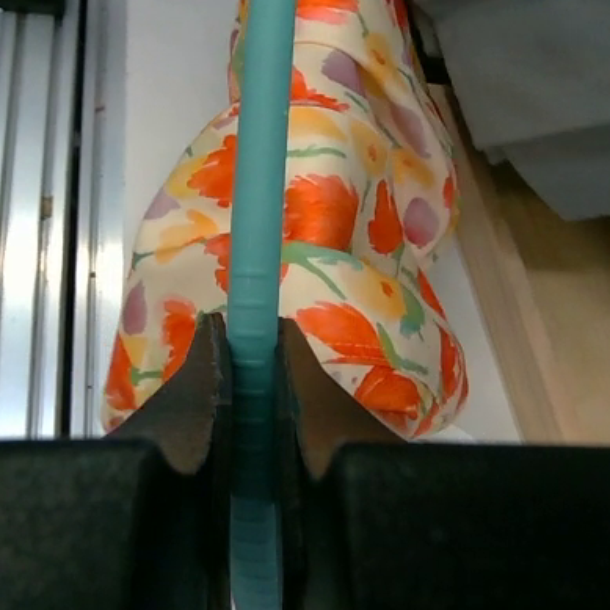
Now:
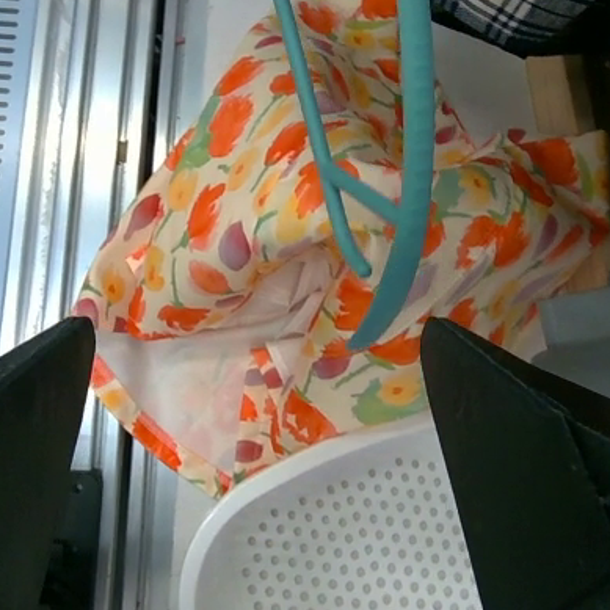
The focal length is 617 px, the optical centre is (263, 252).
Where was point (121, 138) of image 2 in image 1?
[45, 195]
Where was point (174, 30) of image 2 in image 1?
[94, 98]
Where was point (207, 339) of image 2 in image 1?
hidden
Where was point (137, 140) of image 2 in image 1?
[61, 197]
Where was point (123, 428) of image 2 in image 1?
hidden
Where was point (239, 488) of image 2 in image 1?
hidden
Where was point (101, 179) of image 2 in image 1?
[25, 234]
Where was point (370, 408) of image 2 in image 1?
hidden
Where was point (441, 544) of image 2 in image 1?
hidden
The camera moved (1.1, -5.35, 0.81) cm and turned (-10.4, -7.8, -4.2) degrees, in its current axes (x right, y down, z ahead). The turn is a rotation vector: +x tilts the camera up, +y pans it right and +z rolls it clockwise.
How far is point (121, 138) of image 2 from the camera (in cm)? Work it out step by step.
Same point in image 1: (45, 195)
Lens distortion: small
Without the rotation = (45, 195) rotated by (10.4, 7.8, 4.2) degrees = (139, 70)
Shift in y = 70 − 138 = -68 px
Pixels from centre = 70 − 252 = -182 px
Depth = (focal length × move down − pixels from centre × move ahead) ÷ shift = (617 × (-5.35) − (-182) × 0.81) ÷ (-68) = (-3300.95 − (-147.42)) ÷ (-68) = -3153.53 ÷ (-68) = 46.4 cm
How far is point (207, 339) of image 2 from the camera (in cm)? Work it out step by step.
Same point in image 1: hidden, so can't triangulate
Estimated depth ≈ 44.3 cm
